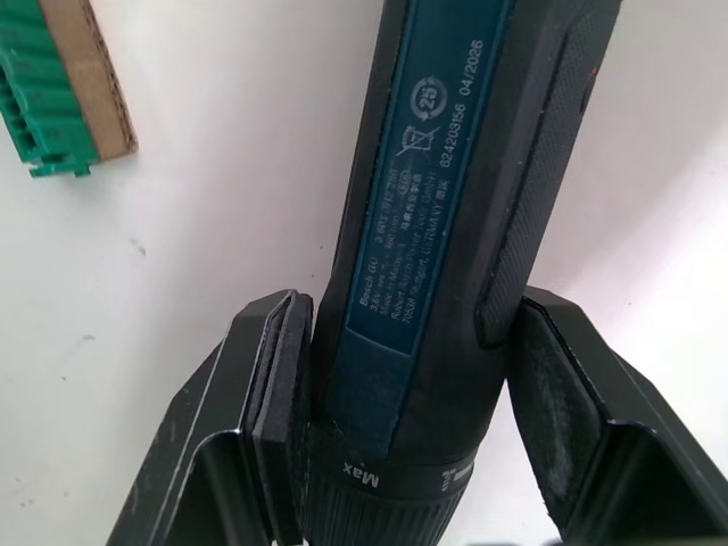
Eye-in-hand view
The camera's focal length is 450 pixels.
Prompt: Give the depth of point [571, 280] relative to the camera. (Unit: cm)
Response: 9.8 cm

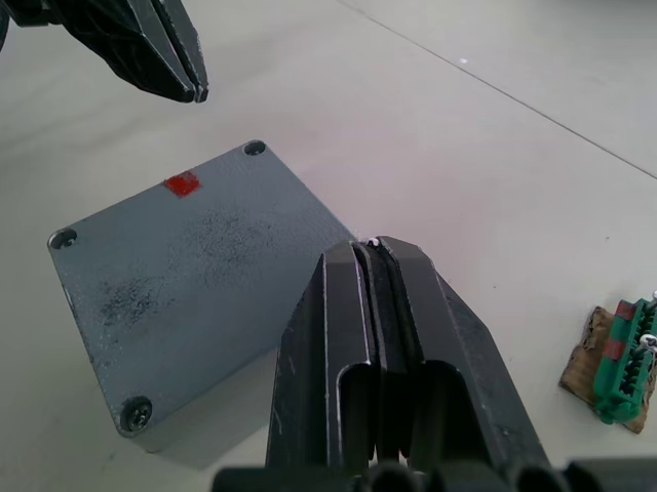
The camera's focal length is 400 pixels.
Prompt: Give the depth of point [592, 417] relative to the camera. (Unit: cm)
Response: 13.7 cm

